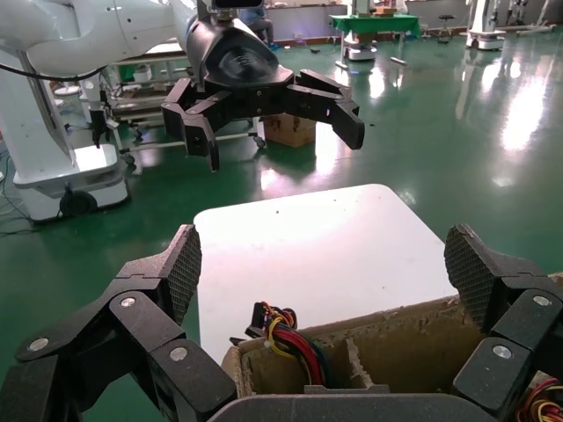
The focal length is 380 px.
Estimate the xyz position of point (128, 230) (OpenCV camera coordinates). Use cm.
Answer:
(-85.1, 11.1, 217.1)

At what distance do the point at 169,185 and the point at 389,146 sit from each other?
1618 mm

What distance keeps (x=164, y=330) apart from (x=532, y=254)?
2090mm

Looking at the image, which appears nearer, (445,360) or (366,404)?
(366,404)

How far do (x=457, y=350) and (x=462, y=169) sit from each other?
2381 mm

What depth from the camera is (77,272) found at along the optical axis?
1896mm

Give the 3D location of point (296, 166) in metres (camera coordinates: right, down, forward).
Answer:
(0.111, -0.313, 2.714)

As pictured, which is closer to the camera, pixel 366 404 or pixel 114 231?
pixel 366 404

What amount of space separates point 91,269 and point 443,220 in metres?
1.837

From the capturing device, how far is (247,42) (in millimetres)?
334

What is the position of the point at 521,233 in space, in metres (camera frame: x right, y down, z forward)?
(1.232, 0.115, 1.914)

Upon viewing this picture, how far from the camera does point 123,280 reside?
111 mm

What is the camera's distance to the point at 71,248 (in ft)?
6.760

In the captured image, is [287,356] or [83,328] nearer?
[83,328]

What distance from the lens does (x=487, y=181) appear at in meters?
2.370

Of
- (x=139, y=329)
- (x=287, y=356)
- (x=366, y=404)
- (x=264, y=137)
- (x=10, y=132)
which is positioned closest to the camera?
(x=366, y=404)

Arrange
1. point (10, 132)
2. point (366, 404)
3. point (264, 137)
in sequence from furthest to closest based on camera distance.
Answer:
point (264, 137), point (10, 132), point (366, 404)

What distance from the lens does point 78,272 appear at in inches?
74.63

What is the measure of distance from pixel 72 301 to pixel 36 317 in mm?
146

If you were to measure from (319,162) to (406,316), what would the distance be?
241.2cm

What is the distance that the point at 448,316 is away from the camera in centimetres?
38.9

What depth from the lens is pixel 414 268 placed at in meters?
0.819

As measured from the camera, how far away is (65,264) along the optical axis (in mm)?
1952
